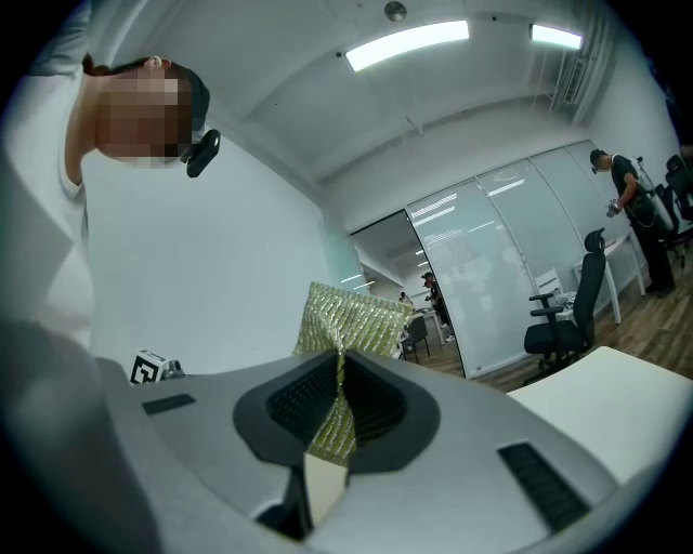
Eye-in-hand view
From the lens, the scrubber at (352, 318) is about 11.9 cm away.
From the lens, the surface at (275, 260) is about 104.1 cm away.
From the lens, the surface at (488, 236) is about 164.5 cm away.
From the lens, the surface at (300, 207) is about 161.2 cm away.
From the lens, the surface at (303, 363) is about 8.5 cm away.
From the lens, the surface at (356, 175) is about 265.5 cm away.
